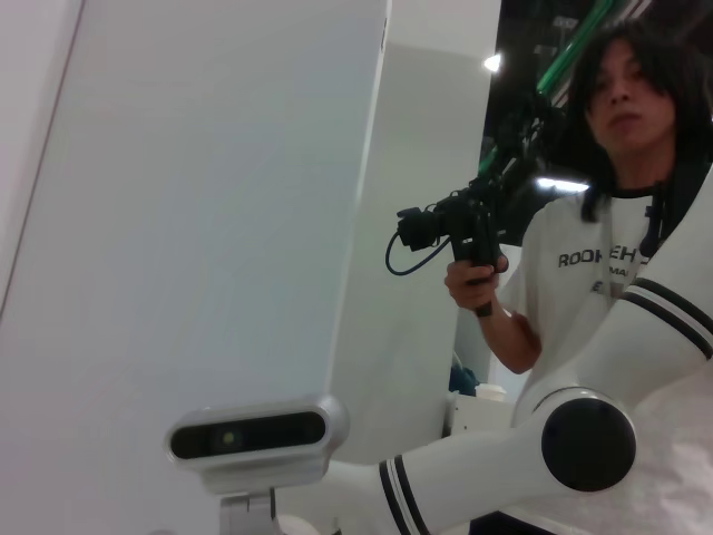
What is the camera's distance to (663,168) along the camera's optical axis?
1.052 metres

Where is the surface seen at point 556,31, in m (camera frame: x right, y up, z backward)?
(1.433, 1.657, -4.741)

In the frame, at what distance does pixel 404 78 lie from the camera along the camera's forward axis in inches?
77.68

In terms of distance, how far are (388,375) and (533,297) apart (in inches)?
27.29

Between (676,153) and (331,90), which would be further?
(676,153)

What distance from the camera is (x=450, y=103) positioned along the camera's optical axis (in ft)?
6.443

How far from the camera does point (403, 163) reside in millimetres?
1923

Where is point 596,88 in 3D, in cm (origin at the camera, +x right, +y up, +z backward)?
(38.8, 28.7, -107.6)

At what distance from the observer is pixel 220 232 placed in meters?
0.858

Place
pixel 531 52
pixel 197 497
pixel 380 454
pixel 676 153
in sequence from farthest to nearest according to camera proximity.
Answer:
pixel 531 52 > pixel 380 454 > pixel 676 153 > pixel 197 497

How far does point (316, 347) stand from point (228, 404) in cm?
12.6

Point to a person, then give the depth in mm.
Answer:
(603, 255), 1084 mm

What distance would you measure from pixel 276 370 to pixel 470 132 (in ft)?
4.287

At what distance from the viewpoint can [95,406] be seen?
2.687 ft

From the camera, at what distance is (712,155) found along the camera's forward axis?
39.58 inches

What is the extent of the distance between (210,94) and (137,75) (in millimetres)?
96

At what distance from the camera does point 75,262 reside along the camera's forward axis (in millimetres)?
848

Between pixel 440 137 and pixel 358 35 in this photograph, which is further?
pixel 440 137
